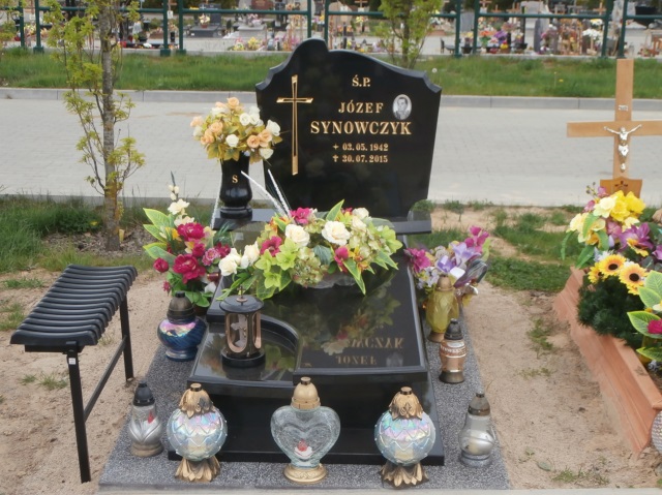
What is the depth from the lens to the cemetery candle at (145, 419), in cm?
329.8
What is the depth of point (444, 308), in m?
4.111
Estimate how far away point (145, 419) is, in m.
3.245
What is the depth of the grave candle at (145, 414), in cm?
329.8
